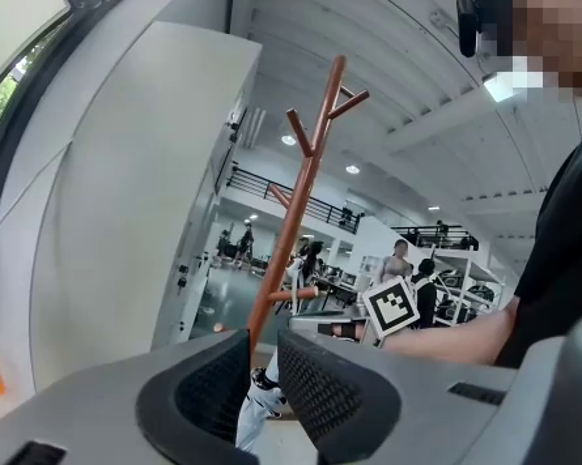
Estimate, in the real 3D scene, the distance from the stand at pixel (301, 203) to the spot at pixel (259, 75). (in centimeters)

226.0 centimetres.

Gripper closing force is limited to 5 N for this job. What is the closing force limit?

5 N

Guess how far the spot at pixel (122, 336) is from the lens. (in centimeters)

37.7 centimetres.

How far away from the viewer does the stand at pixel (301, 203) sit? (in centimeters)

38.2 centimetres.

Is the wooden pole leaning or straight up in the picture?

leaning to the right

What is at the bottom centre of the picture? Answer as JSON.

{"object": "black gripper jaws"}

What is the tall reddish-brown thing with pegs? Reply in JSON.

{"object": "coat rack"}

